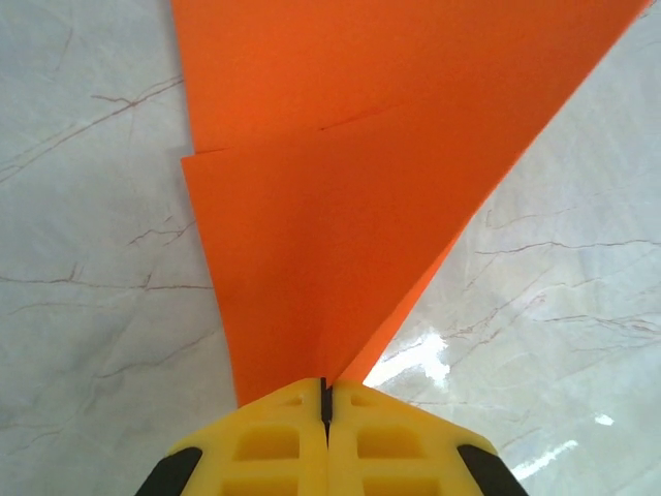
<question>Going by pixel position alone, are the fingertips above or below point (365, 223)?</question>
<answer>below</answer>
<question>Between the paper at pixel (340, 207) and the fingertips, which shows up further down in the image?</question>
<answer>the fingertips</answer>
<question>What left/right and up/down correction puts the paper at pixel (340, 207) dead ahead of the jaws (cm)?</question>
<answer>0.3cm right, then 3.8cm up</answer>
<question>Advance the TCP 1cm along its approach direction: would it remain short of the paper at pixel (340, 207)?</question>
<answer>yes</answer>
